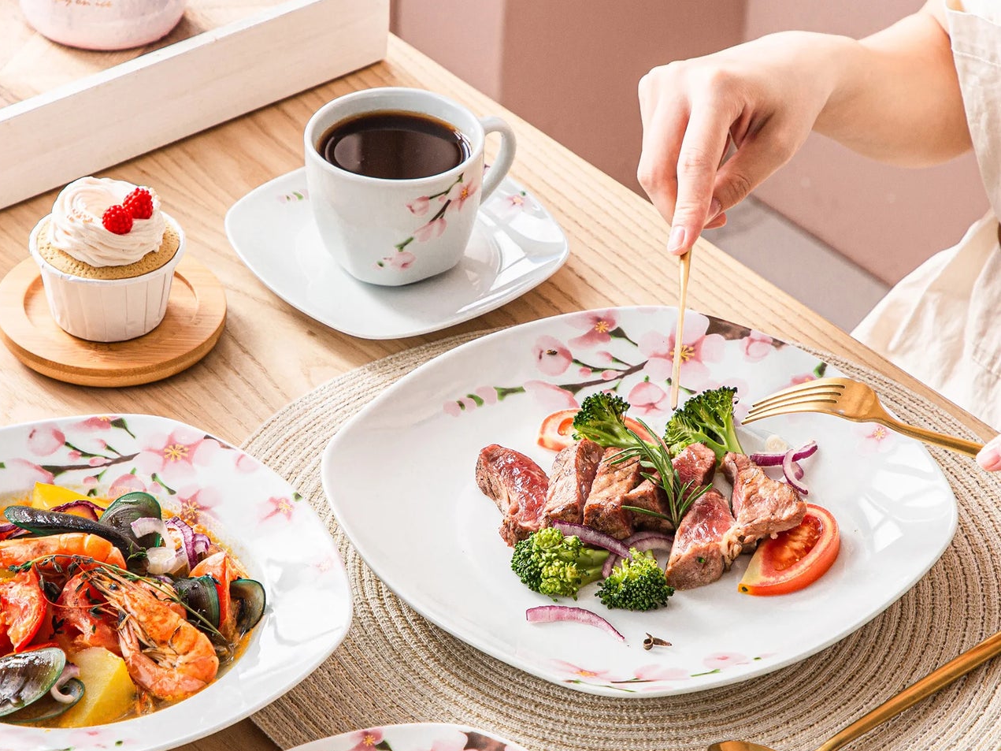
Q1. camera to the square saucer distance pls
Answer in centimetres. Reply in plain English.
A1. Depth: 95.2 centimetres.

Q2. What gripper opening do I need for the white coffee cup (centimetres)? Reply in plain English.
A2. About 9.3 centimetres, judging by the image.

Q3. Compute the real length of the square saucer. Answer in centimetres. Reply in plain English.
A3. Somewhere around 15.1 centimetres.

Q4. the depth at the round wooden coaster (centimetres)? Reply in plain English.
A4. Roughly 91.3 centimetres from the viewpoint.

